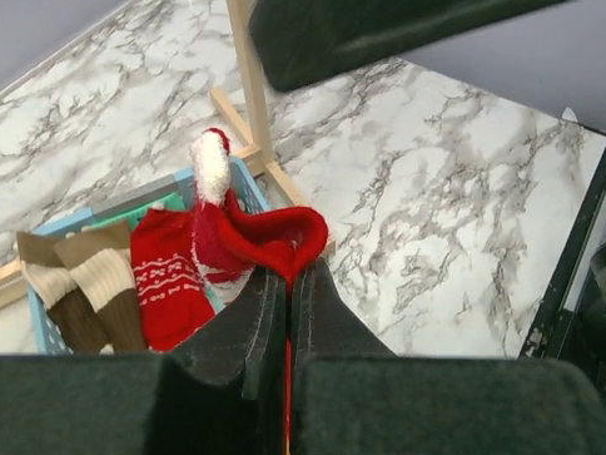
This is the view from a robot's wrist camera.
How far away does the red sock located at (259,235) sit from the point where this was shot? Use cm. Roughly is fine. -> Looks like 14 cm.
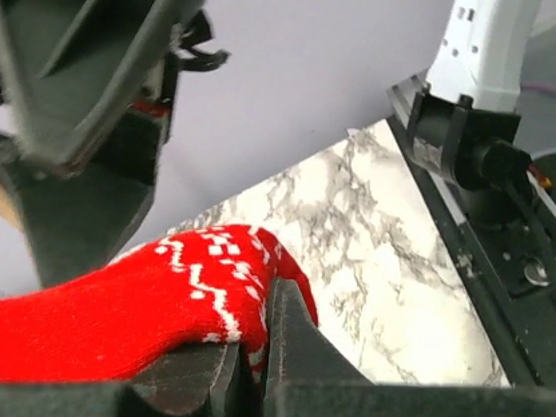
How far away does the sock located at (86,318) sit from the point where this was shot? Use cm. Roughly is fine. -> Looks like 10 cm.
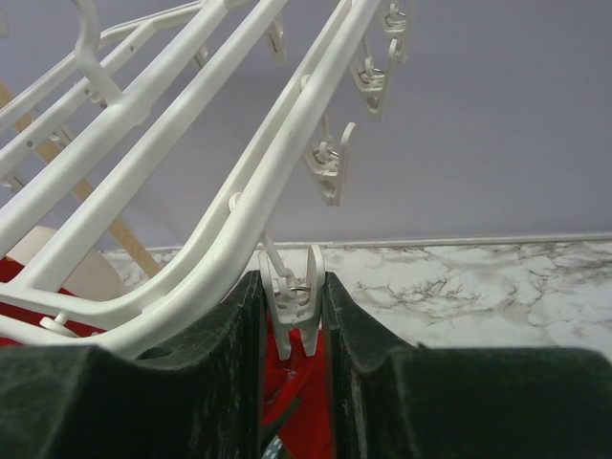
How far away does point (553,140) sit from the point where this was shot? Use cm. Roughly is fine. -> Looks like 50 cm.
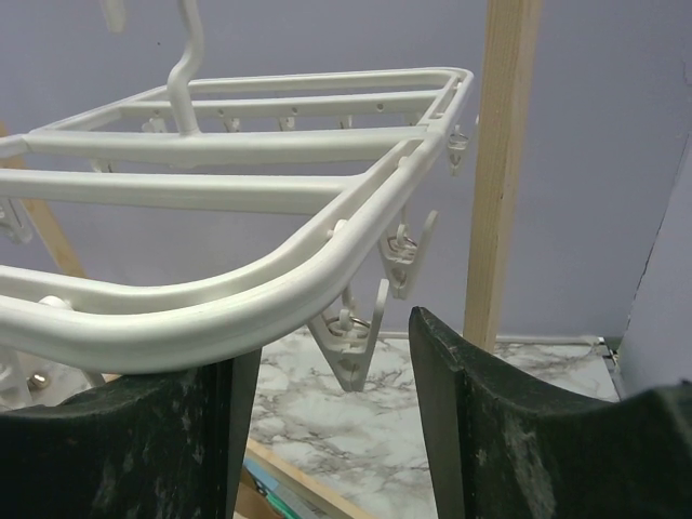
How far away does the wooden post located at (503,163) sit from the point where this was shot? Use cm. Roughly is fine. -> Looks like 16 cm.
